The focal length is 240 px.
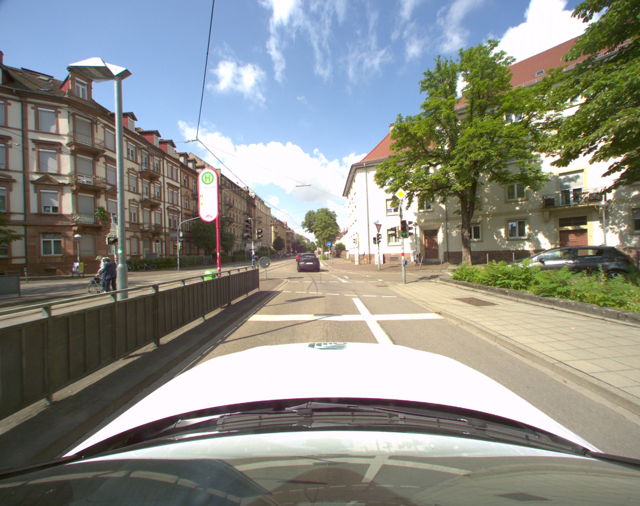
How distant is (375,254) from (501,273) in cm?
1628

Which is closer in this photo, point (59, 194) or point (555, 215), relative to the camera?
point (555, 215)

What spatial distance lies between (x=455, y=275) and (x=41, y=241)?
107ft

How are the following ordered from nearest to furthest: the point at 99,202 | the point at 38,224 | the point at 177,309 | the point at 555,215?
1. the point at 177,309
2. the point at 555,215
3. the point at 38,224
4. the point at 99,202

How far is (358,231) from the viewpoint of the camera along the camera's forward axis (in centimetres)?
2549

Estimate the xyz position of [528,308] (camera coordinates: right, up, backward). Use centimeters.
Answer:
(483, -133, -568)

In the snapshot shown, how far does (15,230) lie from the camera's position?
20537 millimetres

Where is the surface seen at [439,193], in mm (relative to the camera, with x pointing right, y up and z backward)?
(8921, 4417, -18550)

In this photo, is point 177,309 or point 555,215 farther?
point 555,215

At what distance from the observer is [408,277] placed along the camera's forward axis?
13587 millimetres

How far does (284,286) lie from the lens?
1123 cm

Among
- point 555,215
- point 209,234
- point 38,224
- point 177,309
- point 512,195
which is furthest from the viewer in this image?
point 209,234

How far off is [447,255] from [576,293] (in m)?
16.9

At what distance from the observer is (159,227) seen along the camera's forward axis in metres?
32.4

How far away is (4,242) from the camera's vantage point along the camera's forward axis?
17.9 meters

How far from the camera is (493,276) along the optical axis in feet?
26.8

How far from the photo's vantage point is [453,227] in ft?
70.3

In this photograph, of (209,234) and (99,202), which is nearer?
(99,202)

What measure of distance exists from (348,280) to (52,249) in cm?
2709

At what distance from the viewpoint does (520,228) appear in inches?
757

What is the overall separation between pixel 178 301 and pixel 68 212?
2763cm

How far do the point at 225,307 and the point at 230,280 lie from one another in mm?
736

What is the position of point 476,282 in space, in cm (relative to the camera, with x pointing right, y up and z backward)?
(585, -117, -919)
